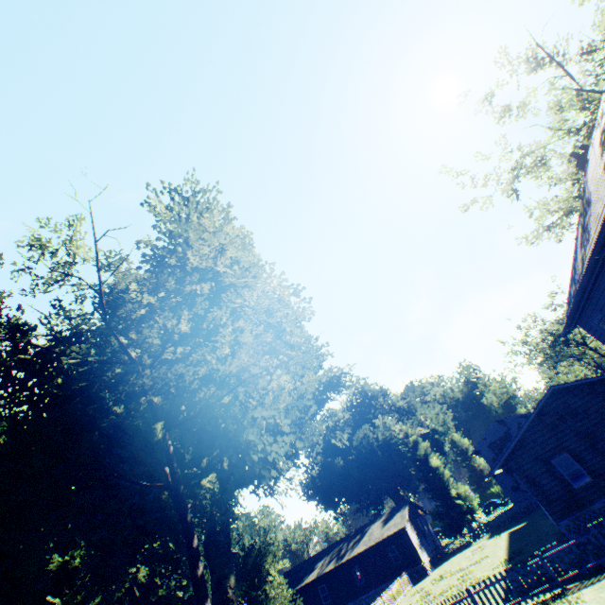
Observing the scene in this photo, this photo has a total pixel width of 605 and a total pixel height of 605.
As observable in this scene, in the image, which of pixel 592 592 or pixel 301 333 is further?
pixel 301 333

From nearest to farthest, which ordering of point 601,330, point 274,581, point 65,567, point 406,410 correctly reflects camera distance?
point 601,330 → point 274,581 → point 65,567 → point 406,410

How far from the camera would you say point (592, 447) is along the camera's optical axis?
17.6 m

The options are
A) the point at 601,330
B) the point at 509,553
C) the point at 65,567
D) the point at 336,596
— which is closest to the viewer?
the point at 601,330

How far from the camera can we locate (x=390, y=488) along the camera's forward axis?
165ft

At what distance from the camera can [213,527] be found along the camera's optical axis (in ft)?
80.4

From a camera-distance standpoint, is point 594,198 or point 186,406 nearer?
point 594,198

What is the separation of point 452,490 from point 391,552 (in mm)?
12465

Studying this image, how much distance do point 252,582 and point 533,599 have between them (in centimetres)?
1569

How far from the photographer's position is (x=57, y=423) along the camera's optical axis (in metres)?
12.4

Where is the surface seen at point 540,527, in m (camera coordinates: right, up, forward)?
(19.50, -18.42, 24.81)

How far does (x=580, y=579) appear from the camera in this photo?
1257 centimetres

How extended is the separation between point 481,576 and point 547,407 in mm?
12596

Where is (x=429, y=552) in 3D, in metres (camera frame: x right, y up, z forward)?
(14.68, -28.88, 34.94)

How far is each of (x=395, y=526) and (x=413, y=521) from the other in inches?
181

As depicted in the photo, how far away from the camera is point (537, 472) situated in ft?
60.1

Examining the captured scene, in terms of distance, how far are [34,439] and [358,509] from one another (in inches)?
1999

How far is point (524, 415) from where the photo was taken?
45.8 meters

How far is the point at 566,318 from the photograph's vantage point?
10055 millimetres

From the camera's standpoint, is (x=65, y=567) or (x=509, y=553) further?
(x=65, y=567)

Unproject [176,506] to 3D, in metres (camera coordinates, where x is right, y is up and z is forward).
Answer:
(-5.24, -8.45, 12.55)

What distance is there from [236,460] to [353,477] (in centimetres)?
3930

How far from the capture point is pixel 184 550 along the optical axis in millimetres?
29969
